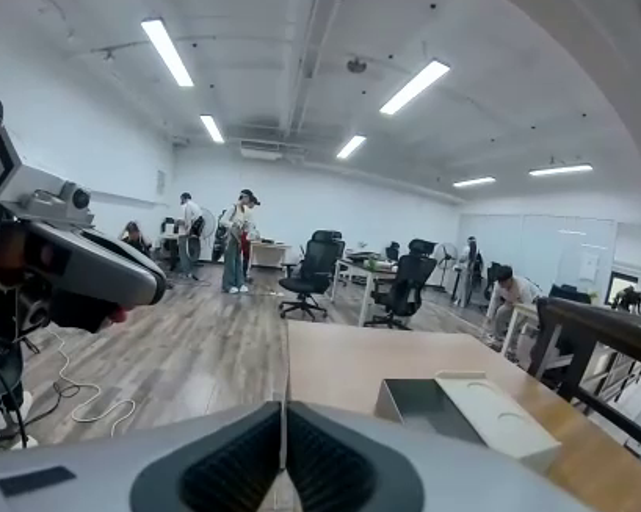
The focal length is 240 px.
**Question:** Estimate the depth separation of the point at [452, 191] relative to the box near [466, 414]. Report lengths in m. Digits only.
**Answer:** 5.83

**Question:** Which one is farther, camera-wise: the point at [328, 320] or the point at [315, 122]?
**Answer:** point at [315, 122]

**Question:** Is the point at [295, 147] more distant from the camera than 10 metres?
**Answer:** no

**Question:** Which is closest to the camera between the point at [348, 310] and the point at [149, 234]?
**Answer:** point at [348, 310]

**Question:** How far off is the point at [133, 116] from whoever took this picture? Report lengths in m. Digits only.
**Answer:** 3.07

